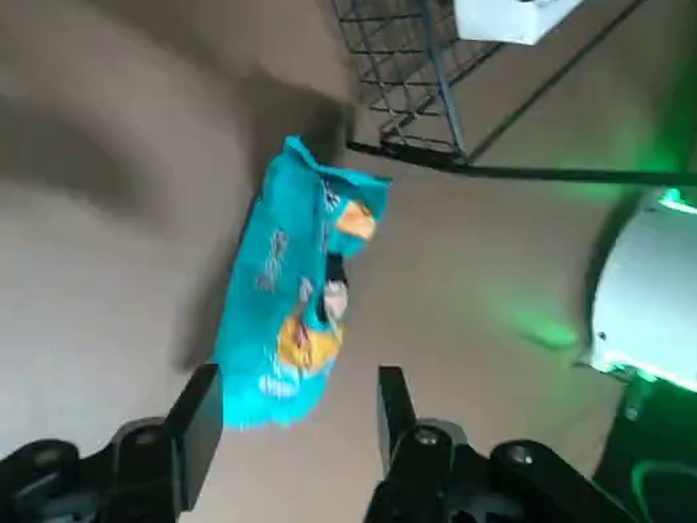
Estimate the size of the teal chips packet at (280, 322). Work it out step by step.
True size ≈ 10.7 cm
Opposite edges: (247, 427), (331, 168)
Size in pixels = √((331 − 247)² + (427 − 168)²) = 272 px
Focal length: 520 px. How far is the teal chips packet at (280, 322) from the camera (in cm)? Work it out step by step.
Distance from the camera = focal length × true size ÷ size in pixels = 520 × 10.7 ÷ 272 = 20.5 cm
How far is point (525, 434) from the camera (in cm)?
45.4
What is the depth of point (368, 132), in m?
0.245
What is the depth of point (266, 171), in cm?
21.4
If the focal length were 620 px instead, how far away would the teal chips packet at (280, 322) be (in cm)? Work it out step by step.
Distance from the camera = focal length × true size ÷ size in pixels = 620 × 10.7 ÷ 272 = 24.4 cm
